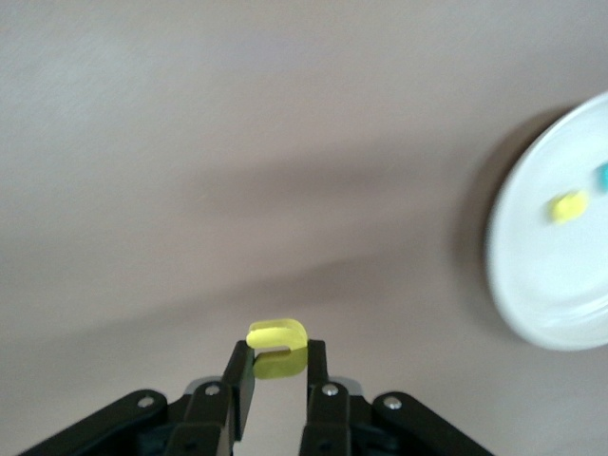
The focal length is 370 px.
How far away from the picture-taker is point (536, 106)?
259 mm

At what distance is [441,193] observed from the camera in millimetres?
263

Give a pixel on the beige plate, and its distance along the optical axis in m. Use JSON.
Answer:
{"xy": [541, 285], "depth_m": 0.295}

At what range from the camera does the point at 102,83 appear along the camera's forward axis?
8.21 inches

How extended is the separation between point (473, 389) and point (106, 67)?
364mm

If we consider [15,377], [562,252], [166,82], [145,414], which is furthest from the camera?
[562,252]

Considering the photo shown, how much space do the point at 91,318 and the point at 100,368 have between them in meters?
0.038

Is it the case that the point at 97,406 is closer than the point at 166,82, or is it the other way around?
the point at 166,82

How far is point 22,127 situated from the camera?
0.207 m

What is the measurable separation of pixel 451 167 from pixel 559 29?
0.115 m

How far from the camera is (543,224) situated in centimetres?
28.0

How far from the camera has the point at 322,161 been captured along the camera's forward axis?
24.3 cm

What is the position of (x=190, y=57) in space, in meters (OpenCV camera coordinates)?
(-0.068, -0.100, 0.213)

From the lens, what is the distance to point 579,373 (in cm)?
33.6

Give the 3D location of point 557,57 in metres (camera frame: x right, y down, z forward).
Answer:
(0.174, -0.119, 0.252)

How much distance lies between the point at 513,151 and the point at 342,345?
19.1cm

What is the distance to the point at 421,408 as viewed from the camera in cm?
10.7
